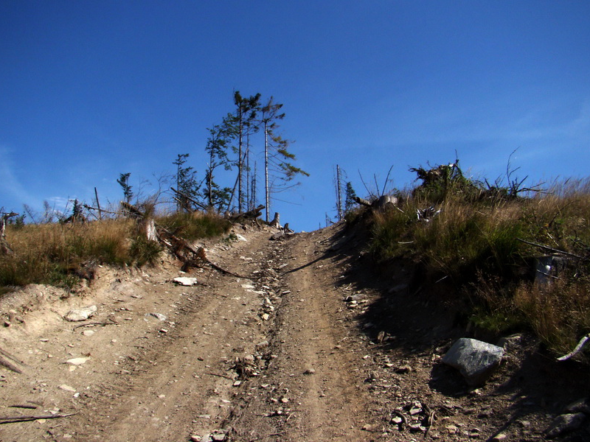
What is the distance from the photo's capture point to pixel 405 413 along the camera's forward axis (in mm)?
3855

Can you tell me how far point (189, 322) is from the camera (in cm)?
689

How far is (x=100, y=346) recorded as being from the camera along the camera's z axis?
5.58 metres

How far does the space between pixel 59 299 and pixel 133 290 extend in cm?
156

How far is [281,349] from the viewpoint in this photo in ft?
19.2

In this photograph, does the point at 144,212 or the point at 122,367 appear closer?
the point at 122,367

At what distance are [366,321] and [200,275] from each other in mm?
4855

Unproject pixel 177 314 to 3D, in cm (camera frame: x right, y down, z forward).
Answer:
(-215, 171, 720)

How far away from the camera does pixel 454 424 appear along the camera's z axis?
354 cm

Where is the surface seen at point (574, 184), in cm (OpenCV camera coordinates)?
(590, -77, 820)

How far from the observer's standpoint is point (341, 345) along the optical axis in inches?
225

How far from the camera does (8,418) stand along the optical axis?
3890 mm

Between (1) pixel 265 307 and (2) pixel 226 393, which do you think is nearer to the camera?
(2) pixel 226 393

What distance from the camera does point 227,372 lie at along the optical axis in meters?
5.29

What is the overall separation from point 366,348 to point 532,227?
9.42 ft

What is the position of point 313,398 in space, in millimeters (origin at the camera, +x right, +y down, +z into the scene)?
(202, 1986, 4395)

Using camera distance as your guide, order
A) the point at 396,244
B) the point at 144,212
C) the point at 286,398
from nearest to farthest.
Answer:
the point at 286,398 < the point at 396,244 < the point at 144,212

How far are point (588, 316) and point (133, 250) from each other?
805 centimetres

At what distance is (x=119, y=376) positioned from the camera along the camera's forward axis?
502 cm

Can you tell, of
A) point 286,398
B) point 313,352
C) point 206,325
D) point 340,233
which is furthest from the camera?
point 340,233

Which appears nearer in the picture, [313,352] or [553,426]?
[553,426]

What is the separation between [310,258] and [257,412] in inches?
306

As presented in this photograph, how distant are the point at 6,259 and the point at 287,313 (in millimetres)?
4606
